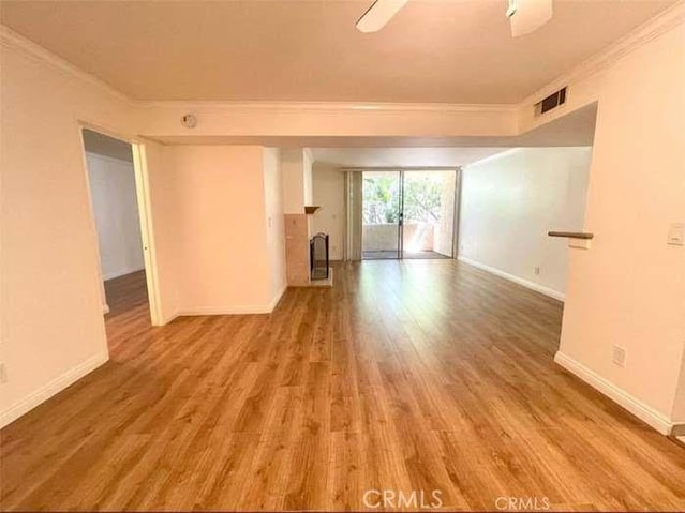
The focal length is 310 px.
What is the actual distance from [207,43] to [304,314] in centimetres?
279

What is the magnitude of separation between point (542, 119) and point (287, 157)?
3.43 metres

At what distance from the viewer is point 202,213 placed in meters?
3.62

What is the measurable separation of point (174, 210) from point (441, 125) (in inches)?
121

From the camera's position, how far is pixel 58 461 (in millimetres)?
1573

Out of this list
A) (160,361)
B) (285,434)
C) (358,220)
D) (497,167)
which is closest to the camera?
(285,434)

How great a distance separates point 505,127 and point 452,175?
523cm

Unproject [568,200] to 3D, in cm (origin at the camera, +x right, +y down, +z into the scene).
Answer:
(301, -74, 412)

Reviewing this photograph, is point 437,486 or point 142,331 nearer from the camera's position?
point 437,486

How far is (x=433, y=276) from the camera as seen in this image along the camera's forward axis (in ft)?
19.3

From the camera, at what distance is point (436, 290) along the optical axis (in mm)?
4852

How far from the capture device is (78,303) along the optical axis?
2361mm

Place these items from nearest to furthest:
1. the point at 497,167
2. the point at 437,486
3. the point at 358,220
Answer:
the point at 437,486
the point at 497,167
the point at 358,220

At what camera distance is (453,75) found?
241 cm

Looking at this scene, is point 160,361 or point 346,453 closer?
point 346,453

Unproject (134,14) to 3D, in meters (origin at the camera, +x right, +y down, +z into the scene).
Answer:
(-1.12, -1.30, 1.67)

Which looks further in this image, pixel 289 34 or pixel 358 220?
pixel 358 220

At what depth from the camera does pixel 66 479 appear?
57.5 inches

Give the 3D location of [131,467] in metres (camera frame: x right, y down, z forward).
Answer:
(-1.03, 1.03, 1.52)

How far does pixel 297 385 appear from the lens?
7.39 ft

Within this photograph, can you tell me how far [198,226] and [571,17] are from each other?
3662 millimetres

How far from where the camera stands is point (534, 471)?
4.85 feet

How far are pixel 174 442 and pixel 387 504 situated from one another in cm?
116
